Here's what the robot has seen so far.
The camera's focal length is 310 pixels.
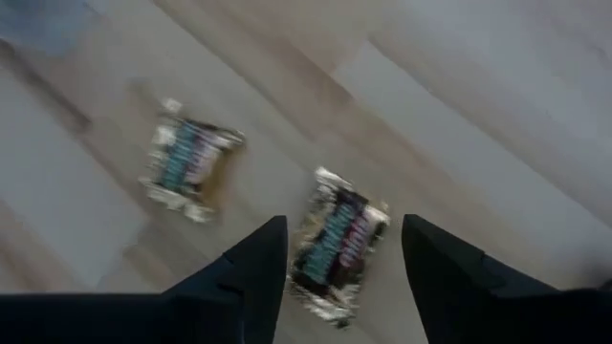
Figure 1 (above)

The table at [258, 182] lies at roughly 131 mm from the camera.
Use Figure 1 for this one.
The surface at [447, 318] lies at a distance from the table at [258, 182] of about 84 mm.
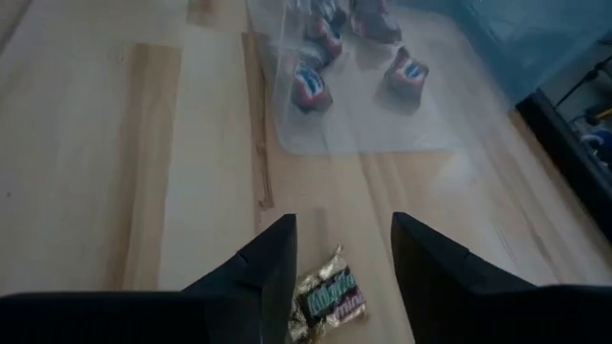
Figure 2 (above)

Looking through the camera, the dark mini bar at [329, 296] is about 133 mm away.
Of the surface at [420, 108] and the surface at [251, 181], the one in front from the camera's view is the surface at [251, 181].
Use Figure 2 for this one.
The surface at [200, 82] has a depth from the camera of 202 mm.
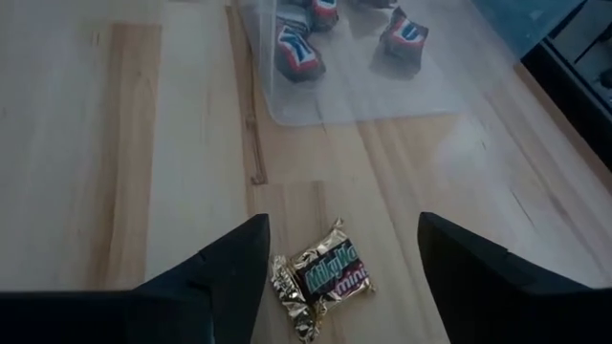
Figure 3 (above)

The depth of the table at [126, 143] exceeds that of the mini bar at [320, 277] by 29 mm.
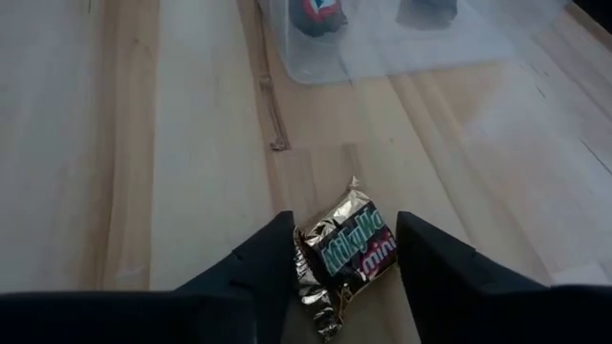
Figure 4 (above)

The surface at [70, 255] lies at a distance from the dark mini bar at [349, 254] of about 86 mm.
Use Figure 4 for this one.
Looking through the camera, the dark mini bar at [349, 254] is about 98 mm away.
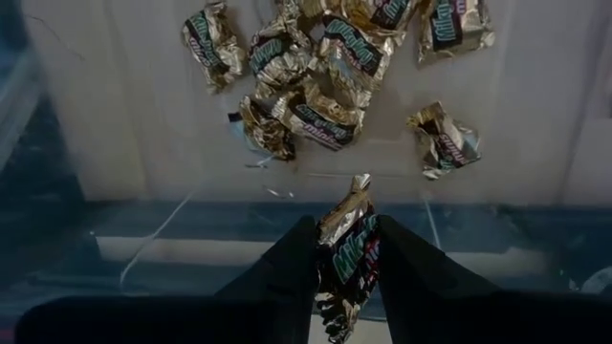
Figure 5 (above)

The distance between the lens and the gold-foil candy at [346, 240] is 95 mm.
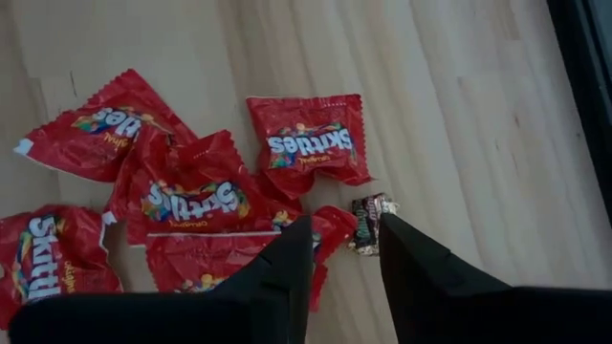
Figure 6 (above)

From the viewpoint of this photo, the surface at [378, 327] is 211 mm away.
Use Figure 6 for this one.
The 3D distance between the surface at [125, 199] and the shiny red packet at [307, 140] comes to 108 mm.
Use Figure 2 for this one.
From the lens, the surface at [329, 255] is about 159 mm away.
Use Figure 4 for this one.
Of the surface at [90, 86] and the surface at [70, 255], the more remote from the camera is the surface at [90, 86].
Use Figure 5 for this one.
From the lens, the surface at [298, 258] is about 72 mm away.
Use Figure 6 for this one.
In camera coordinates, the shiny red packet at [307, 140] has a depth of 195 mm.
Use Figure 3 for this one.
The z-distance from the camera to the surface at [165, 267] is 124 mm.
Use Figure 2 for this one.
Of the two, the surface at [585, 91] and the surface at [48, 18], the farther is the surface at [585, 91].
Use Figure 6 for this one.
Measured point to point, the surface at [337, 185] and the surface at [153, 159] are 113 mm apart.
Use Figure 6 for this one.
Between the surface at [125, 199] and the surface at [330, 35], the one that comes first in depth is the surface at [125, 199].
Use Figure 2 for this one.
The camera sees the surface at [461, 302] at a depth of 63 mm.
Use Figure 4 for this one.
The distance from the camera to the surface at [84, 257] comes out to 95 mm.
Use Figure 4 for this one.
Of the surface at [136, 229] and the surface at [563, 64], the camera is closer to the surface at [136, 229].
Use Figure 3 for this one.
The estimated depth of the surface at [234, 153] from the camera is 160 mm.
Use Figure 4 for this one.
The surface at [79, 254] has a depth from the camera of 95 mm.
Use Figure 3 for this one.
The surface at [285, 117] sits 181 mm from the camera.
